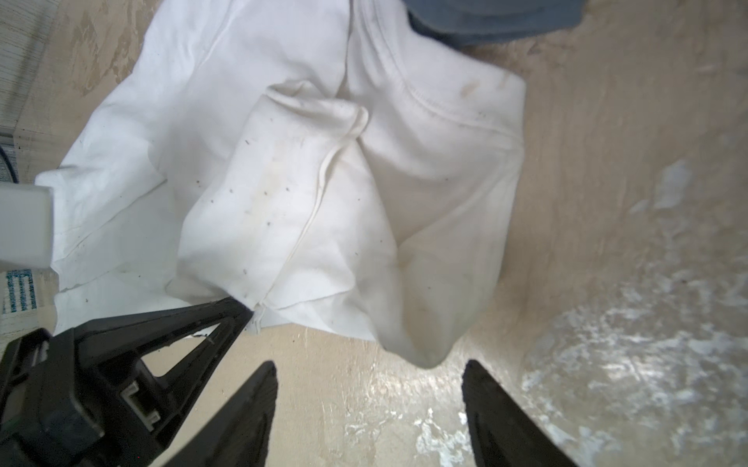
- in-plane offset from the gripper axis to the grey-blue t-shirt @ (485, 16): 0.051m to the right, 0.114m up
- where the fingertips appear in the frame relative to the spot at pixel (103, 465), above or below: above
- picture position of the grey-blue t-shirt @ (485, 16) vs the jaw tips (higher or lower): higher
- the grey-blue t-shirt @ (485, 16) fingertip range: 0.147m
